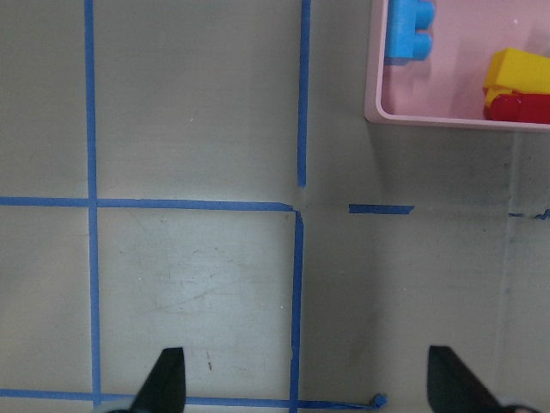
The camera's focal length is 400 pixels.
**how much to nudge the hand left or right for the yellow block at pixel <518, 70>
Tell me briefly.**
Looks like 23.3 centimeters right.

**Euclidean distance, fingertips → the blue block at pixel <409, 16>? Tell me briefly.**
Distance is 37.3 centimeters.

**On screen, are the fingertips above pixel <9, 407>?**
Yes.

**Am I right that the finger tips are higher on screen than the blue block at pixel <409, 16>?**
No.

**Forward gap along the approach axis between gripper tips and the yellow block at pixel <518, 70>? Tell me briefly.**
Close to 27.0 centimeters.

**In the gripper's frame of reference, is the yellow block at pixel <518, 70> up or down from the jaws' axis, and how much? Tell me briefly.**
Move 16.9 centimeters up.

